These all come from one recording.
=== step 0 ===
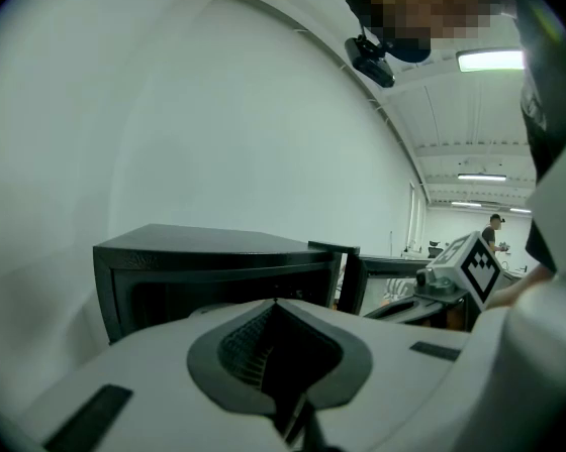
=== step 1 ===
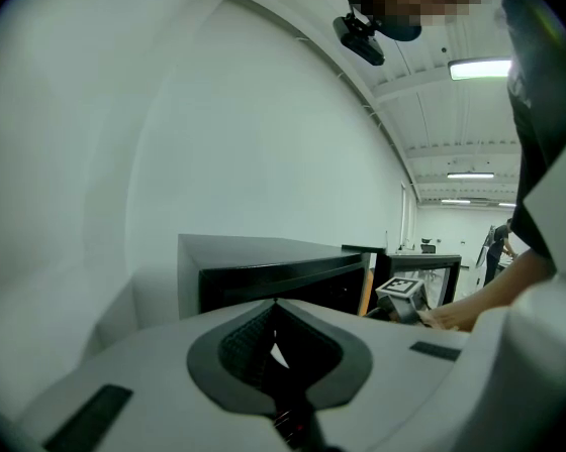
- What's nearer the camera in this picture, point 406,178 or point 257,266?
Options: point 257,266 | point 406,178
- point 257,266
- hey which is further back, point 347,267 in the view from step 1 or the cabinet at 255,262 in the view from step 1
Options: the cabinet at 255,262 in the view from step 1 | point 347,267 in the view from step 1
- point 347,267 in the view from step 1
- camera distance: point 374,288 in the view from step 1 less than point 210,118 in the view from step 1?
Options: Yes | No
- Yes
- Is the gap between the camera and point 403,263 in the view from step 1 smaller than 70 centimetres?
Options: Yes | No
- Yes
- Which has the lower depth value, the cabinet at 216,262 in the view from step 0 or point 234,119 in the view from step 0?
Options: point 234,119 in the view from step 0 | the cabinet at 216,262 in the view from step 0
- the cabinet at 216,262 in the view from step 0
